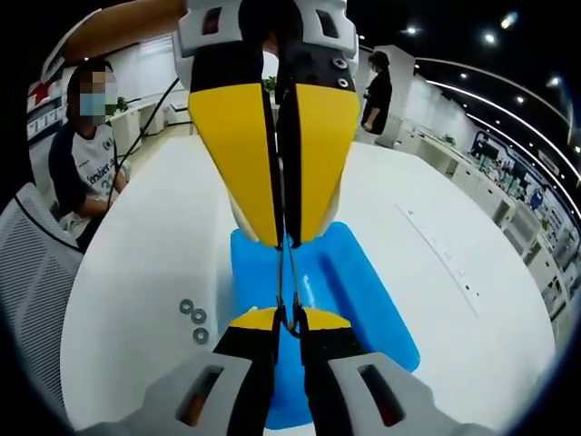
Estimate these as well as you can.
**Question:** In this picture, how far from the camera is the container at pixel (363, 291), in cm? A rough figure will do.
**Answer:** About 16 centimetres

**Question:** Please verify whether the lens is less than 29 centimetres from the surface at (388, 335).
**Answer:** Yes

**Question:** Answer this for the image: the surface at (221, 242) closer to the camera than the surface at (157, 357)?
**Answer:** No

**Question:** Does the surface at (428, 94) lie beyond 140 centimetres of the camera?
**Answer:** Yes

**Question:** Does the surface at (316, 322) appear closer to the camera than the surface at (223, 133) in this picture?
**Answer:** No

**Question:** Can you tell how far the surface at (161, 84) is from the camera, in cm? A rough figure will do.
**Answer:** About 245 centimetres

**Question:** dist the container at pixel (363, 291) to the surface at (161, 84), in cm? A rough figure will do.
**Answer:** About 458 centimetres

